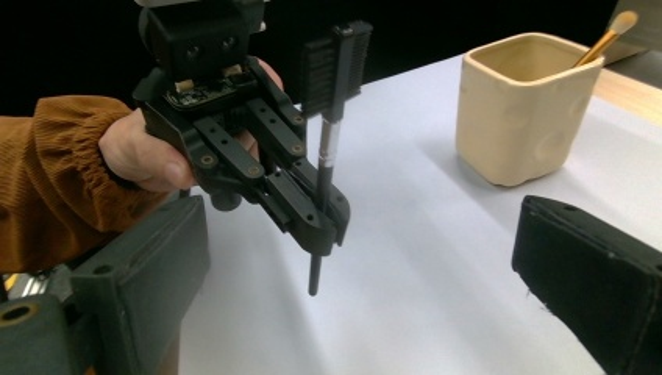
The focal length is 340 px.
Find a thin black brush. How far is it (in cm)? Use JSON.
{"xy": [334, 55], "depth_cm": 10.2}
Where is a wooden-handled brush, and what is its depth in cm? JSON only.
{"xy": [626, 19], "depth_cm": 23.8}
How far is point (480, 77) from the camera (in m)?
0.28
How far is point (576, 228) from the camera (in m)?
0.07
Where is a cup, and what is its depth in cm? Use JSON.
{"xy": [525, 91], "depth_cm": 24.8}
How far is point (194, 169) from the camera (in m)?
0.16
